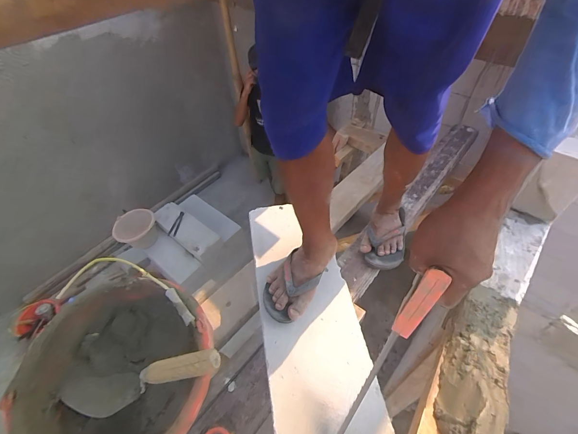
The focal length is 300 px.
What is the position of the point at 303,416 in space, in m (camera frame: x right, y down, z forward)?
(0.024, 0.327, 0.500)

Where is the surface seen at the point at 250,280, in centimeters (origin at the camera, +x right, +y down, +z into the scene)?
(-9.7, 15.7, 74.7)

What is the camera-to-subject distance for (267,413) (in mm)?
574

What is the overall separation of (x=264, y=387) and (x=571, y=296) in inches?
80.46

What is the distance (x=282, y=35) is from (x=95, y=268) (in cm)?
227.4

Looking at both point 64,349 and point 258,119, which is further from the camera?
point 258,119

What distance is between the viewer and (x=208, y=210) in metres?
2.135

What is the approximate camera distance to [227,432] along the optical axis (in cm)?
52.9

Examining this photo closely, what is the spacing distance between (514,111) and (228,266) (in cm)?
216.2

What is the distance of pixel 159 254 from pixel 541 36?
1.944 metres

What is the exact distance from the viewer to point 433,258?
0.296m

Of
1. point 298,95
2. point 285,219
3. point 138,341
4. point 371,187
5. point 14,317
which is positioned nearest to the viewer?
point 298,95

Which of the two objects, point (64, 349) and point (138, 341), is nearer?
point (64, 349)

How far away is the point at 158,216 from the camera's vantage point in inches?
78.57

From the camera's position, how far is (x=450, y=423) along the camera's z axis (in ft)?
1.366

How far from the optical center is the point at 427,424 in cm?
41.9

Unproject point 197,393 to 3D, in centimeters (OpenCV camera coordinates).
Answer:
(-13.3, 25.4, 43.9)

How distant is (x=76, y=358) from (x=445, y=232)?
0.593 meters

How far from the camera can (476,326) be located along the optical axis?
0.611 metres

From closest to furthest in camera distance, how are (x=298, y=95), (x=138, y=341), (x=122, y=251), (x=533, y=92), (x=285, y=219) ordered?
(x=533, y=92) → (x=298, y=95) → (x=138, y=341) → (x=285, y=219) → (x=122, y=251)

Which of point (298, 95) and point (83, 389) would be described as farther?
point (83, 389)

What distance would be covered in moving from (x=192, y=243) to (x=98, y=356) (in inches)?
56.98

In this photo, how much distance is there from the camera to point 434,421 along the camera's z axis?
0.429 m
